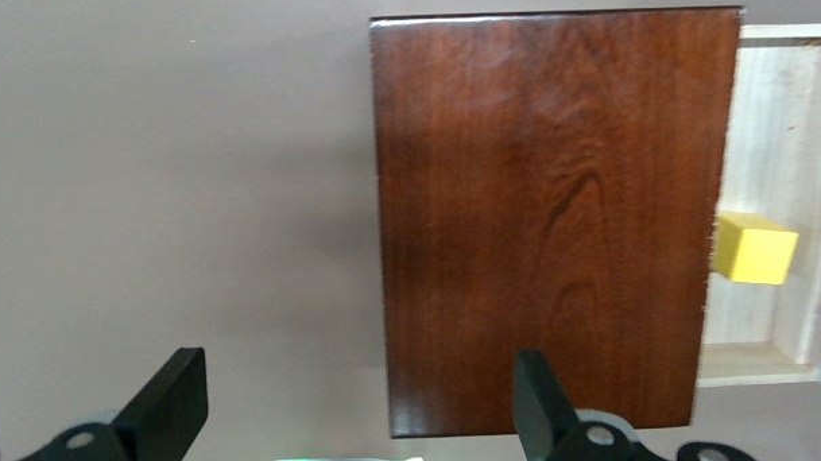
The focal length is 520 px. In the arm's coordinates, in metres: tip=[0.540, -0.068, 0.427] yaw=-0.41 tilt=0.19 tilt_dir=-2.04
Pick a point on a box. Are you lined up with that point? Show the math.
Box: at (552, 213)
Where the gripper would land: (382, 167)
Gap right in the picture ≈ 0.126 m
Gap up in the picture ≈ -0.038 m
Picture right, in the arm's axes = (cos(yaw), sin(yaw)) = (cos(-0.41), sin(-0.41)) = (0.917, -0.399)
Picture up, in the arm's axes = (-sin(yaw), cos(yaw)) = (0.399, 0.917)
Move = gap right × picture right + gap up × picture up = 0.126 × (0.917, -0.399) + (-0.038) × (0.399, 0.917) = (0.100, -0.085) m
Goal = tip + move = (0.540, -0.068) + (0.100, -0.085) = (0.640, -0.153) m
Length of the move = √(0.100² + (-0.085)²) = 0.131 m
Lined up (within 0.02 m)? 0.131 ≥ 0.02, so no
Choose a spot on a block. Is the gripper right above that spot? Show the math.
Block: at (752, 248)
Where the gripper would land: (382, 167)
Gap right in the picture ≈ 0.312 m
Gap up in the picture ≈ -0.088 m
Picture right, in the arm's axes = (cos(yaw), sin(yaw)) = (cos(-0.41), sin(-0.41)) = (0.917, -0.399)
Picture up, in the arm's axes = (-sin(yaw), cos(yaw)) = (0.399, 0.917)
Move = gap right × picture right + gap up × picture up = 0.312 × (0.917, -0.399) + (-0.088) × (0.399, 0.917) = (0.251, -0.205) m
Goal = tip + move = (0.540, -0.068) + (0.251, -0.205) = (0.791, -0.273) m
Length of the move = √(0.251² + (-0.205)²) = 0.324 m
Lined up (within 0.02 m)? 0.324 ≥ 0.02, so no
